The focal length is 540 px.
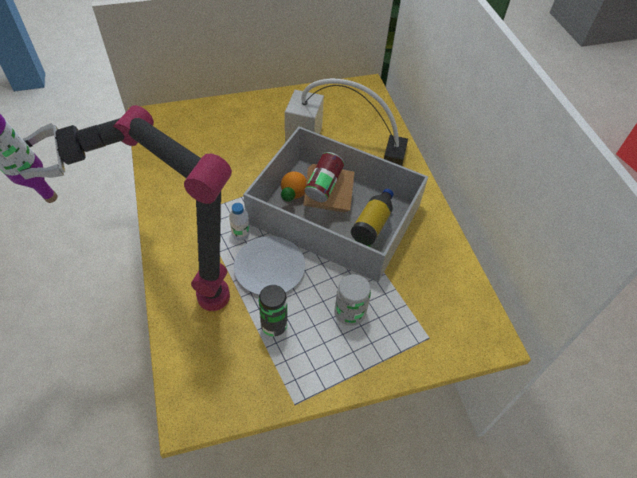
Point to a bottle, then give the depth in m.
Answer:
(21, 160), 1.124 m

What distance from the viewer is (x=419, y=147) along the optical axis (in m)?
1.80

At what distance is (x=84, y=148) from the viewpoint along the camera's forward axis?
45.88 inches

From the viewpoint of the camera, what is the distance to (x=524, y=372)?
1.41 metres

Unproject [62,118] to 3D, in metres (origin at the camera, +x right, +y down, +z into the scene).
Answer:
(-1.250, -0.589, 2.615)

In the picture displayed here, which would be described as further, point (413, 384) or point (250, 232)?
point (250, 232)

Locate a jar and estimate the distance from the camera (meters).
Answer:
[273, 310], 1.182 meters

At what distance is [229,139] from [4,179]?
1306 millimetres

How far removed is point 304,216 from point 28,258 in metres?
1.28

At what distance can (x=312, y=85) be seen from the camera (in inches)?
60.21

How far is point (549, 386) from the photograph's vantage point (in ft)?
6.23

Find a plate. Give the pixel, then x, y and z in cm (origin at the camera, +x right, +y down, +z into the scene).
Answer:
(269, 264), at (-12.8, 6.6, 140.0)

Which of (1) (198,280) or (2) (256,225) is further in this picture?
(2) (256,225)

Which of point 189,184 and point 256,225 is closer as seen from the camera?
point 189,184

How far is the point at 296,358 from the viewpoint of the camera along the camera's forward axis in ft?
4.11

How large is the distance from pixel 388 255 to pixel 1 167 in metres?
0.89

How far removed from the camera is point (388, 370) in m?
1.24

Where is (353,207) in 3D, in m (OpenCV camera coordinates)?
(0.099, -0.090, 1.528)

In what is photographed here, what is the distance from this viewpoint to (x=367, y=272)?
1374 mm

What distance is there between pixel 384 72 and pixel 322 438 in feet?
5.52
